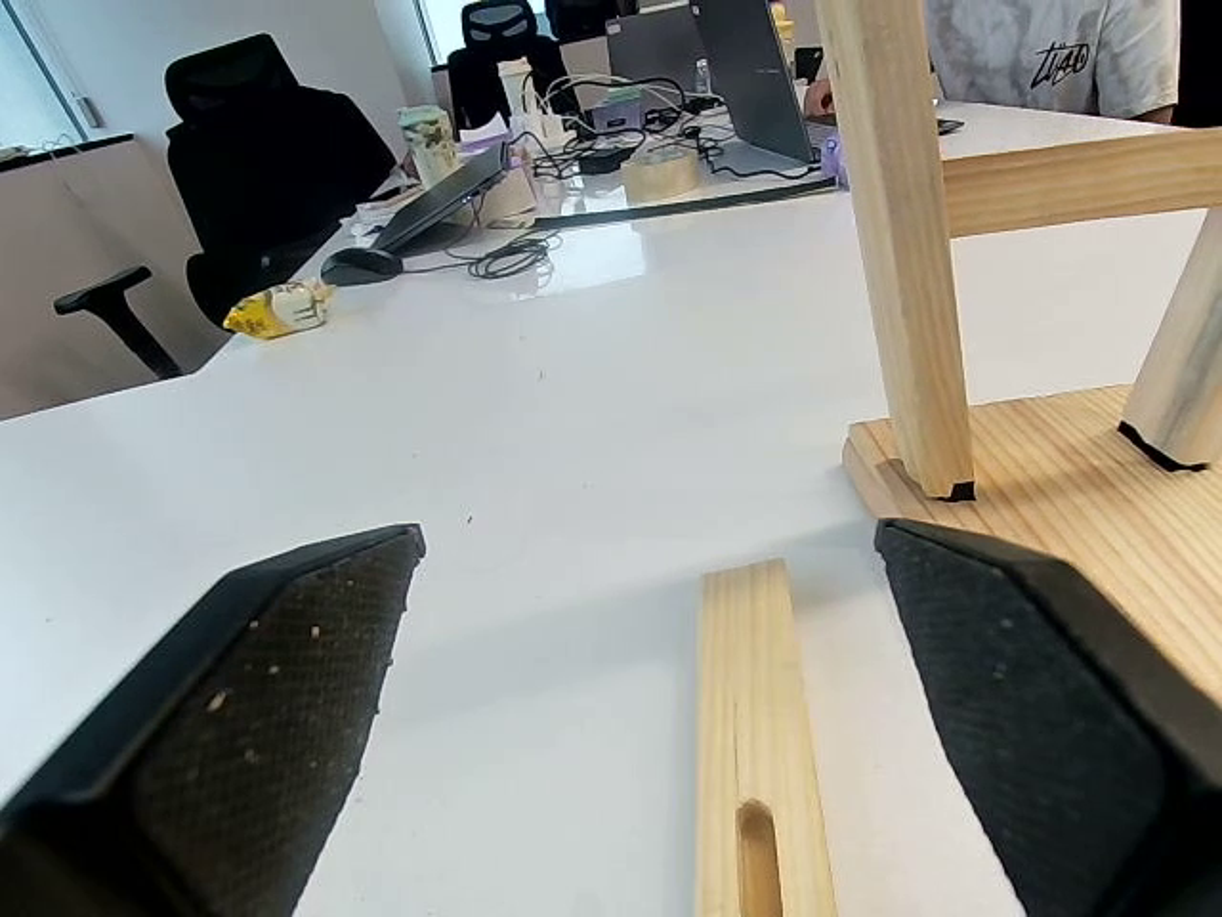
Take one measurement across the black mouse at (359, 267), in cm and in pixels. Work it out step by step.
Real size ≈ 9.9 cm
Opposite edges: (323, 267), (401, 267)
Size in the image = 401 - 323 = 78 px
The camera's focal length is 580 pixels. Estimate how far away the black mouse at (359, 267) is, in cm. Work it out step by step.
Distance = focal length · real size / size in the image = 580 · 9.9 / 78 = 73.6 cm
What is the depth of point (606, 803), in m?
0.18
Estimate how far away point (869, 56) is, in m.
0.17
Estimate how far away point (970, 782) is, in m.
0.07
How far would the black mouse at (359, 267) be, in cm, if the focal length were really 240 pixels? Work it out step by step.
Distance = focal length · real size / size in the image = 240 · 9.9 / 78 = 30.5 cm
